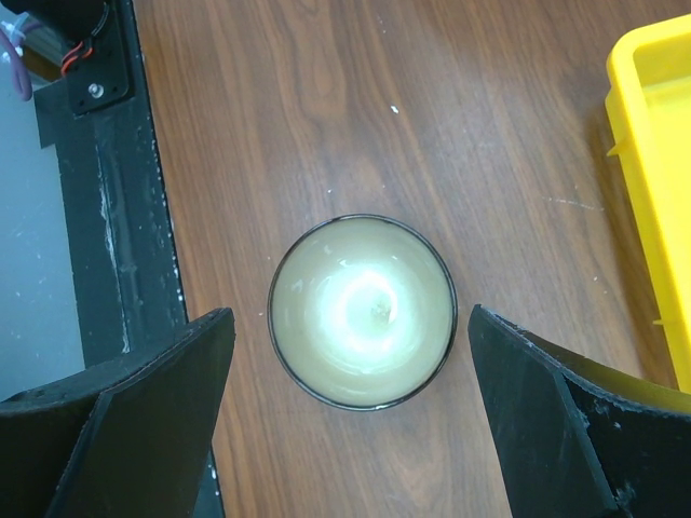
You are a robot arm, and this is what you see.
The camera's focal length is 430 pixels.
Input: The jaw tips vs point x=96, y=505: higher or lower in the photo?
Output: The jaw tips are higher in the photo.
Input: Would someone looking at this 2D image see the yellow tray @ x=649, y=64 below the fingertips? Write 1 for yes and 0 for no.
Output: 0.
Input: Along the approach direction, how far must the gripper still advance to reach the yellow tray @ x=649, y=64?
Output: Depth-wise, along the approach, the yellow tray @ x=649, y=64 lies in front of the fingers by 20.4 cm.
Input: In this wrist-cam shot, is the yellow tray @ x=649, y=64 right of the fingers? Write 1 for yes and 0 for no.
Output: 1
